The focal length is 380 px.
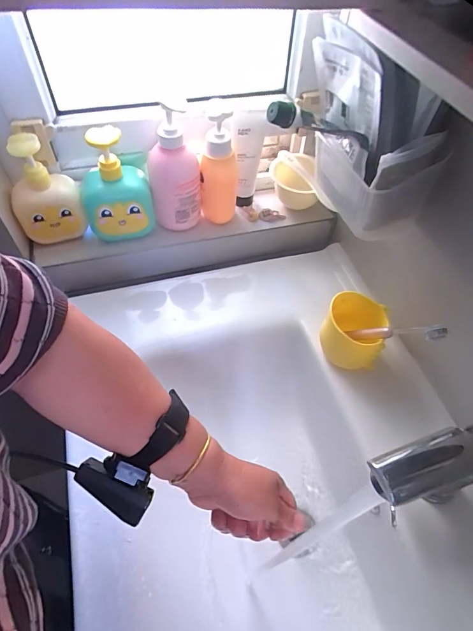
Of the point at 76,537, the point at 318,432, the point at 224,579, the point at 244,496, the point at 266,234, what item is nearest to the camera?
the point at 244,496

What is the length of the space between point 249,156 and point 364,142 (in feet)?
0.815

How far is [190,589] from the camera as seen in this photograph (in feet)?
1.482

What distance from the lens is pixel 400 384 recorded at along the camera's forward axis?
1.802 ft

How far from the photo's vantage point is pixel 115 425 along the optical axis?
319 mm

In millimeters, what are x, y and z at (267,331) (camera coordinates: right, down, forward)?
(48, 24, 589)

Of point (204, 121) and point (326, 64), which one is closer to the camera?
point (326, 64)

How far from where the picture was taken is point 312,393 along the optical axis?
0.588 m

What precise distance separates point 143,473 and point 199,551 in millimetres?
226

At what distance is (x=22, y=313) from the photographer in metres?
0.268

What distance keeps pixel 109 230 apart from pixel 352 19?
16.14 inches

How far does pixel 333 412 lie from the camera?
583 millimetres

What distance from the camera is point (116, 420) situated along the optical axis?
31.7 centimetres

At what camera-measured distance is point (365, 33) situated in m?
0.376

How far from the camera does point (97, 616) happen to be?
374 mm

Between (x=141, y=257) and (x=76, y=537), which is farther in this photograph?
(x=141, y=257)

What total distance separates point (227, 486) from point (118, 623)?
186mm

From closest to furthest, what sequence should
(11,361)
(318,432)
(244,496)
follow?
1. (11,361)
2. (244,496)
3. (318,432)

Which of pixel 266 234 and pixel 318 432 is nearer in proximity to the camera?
pixel 318 432

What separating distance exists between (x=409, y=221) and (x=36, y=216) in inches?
20.37

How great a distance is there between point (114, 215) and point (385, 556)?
61.5cm

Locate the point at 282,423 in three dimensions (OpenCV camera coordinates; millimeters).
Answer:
(74, 174, 606)

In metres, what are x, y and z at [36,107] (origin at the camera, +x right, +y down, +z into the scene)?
(-0.265, -0.276, 0.499)
